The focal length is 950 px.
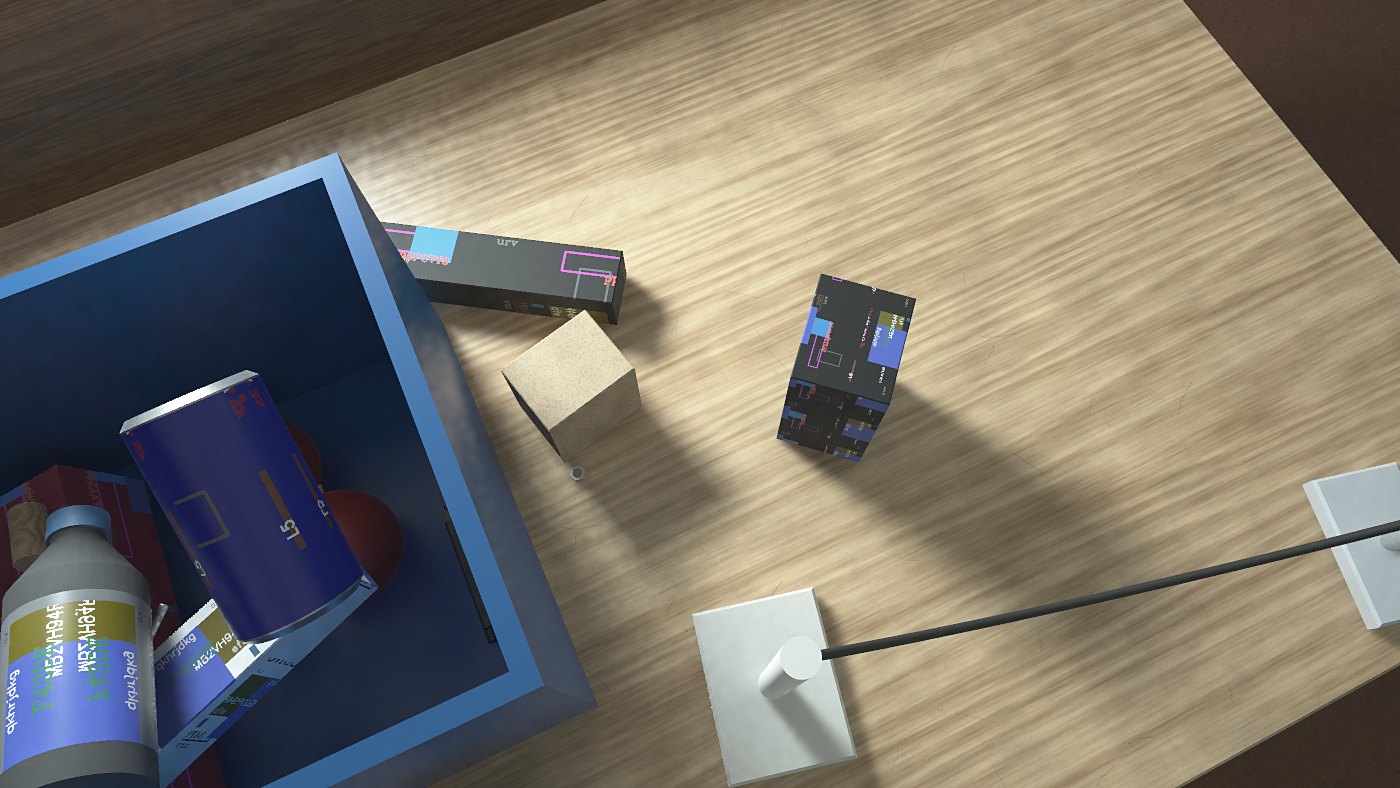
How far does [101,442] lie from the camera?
633 millimetres

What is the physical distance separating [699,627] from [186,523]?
0.312m

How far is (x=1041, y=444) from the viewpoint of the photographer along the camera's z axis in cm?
67.9

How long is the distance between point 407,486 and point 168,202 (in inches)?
12.44

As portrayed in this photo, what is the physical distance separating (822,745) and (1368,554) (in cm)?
38.8

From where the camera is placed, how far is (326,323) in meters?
0.625

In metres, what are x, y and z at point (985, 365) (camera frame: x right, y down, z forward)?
(0.210, -0.021, 0.700)

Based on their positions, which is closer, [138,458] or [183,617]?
[138,458]

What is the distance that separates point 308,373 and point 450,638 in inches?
8.32

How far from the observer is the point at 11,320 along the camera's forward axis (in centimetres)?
49.6

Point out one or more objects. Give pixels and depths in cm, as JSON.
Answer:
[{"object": "can", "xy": [245, 507], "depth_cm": 44.4}]

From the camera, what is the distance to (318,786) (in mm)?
399

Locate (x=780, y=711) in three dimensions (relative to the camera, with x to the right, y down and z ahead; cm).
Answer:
(5.1, 20.1, 60.3)

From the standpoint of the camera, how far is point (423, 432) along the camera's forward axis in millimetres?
453

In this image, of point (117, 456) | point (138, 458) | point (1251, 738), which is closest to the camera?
point (138, 458)

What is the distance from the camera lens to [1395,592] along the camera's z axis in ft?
2.055

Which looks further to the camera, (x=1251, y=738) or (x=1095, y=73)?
(x=1095, y=73)

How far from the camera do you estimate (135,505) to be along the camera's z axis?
63.3 cm
